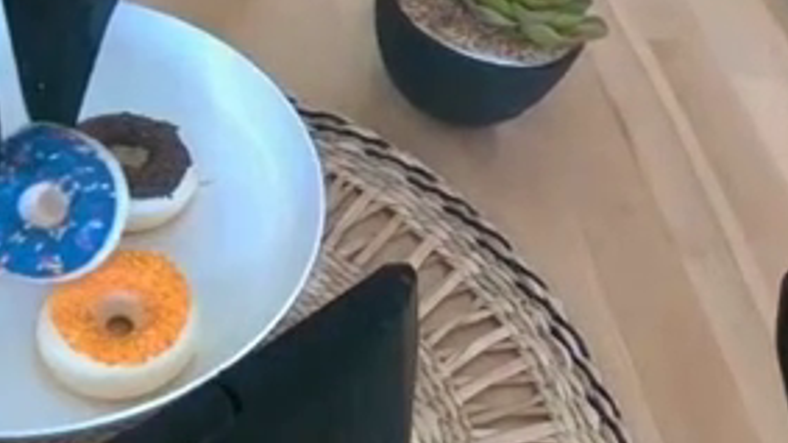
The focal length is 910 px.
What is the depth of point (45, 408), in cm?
27.7
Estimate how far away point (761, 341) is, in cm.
42.4
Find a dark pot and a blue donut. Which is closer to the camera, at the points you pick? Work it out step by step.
Dark pot: at (469, 90), depth ≈ 41.4 cm
Blue donut: at (54, 160), depth ≈ 28.8 cm
Compare the depths: 28.8 < 41.4
Closer to the camera: blue donut
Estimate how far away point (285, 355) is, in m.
0.080
